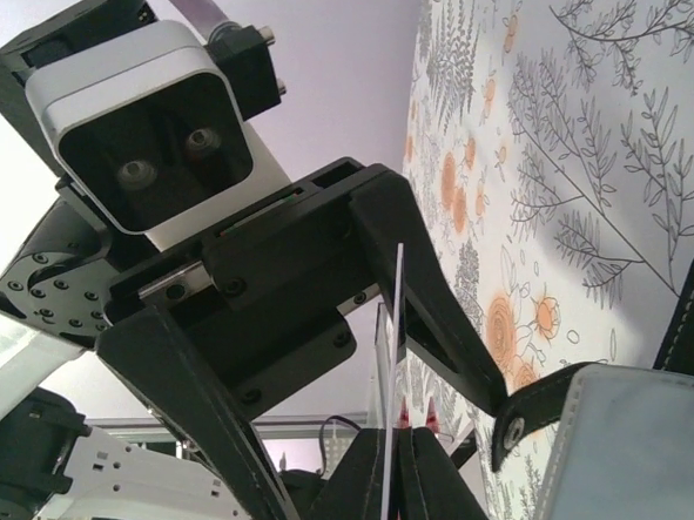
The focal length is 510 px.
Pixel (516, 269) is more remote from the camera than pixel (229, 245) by 5.5 cm.
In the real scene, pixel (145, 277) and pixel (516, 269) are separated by 15.0 cm, point to point.
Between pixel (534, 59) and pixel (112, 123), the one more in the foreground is pixel (112, 123).
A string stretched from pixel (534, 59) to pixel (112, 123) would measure 16.3 cm.
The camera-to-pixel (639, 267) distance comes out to 13.0 cm.
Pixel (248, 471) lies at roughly 12.3 cm from the camera.
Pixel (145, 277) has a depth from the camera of 17.2 cm.
